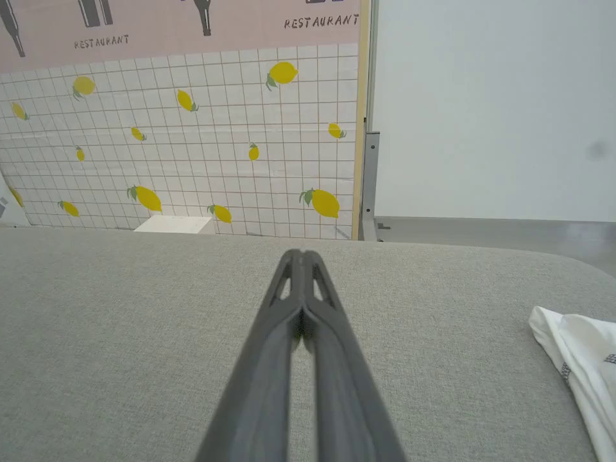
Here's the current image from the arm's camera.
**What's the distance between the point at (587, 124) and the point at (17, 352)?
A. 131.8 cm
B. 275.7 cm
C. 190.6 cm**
A.

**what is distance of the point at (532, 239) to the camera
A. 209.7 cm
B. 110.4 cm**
B.

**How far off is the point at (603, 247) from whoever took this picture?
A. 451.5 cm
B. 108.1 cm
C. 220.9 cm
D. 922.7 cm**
B.

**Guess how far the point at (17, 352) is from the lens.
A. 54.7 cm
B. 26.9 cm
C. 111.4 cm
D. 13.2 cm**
B.

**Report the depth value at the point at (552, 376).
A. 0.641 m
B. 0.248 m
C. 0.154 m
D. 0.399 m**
B.

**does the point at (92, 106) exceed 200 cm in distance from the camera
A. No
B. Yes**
A.

